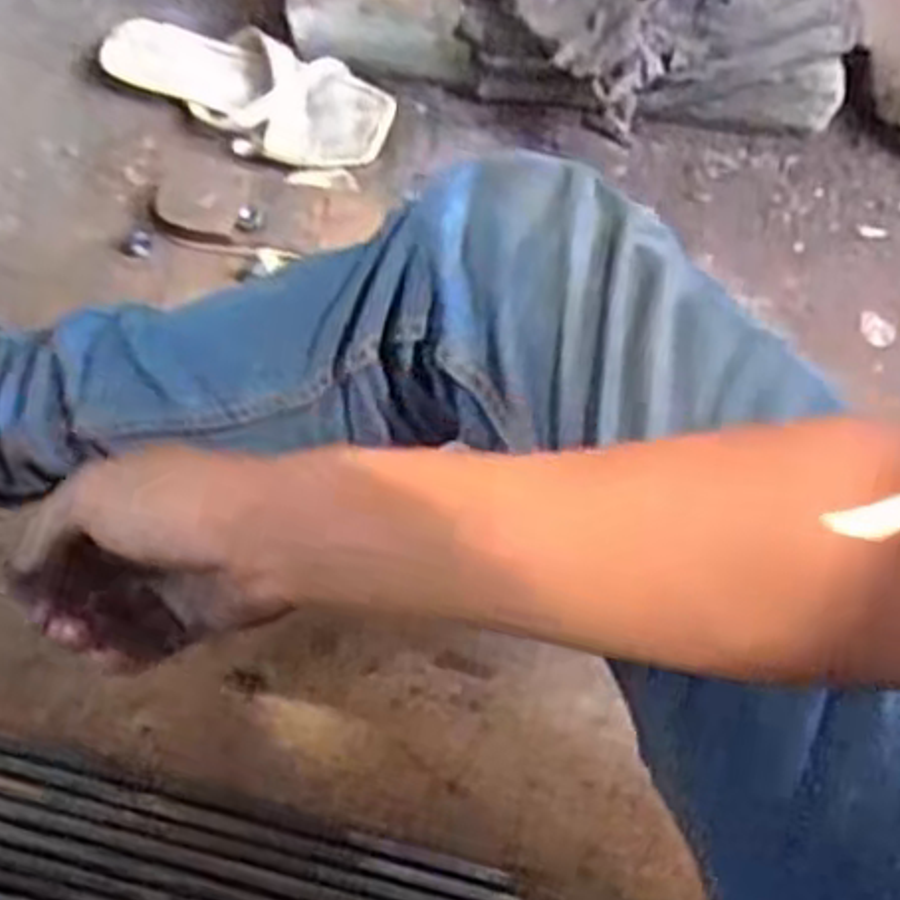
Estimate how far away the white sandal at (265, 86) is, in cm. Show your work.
Endpoints: (107, 36), (385, 145)
True span ~ 23.4 cm
Span in the image = sqrt((385 - 107)**2 + (145 - 36)**2) = 299 px
Focal length ~ 1220 px
Depth = focal length * true span / span in the image = 1220 * 23.4 / 299 = 95.5 cm
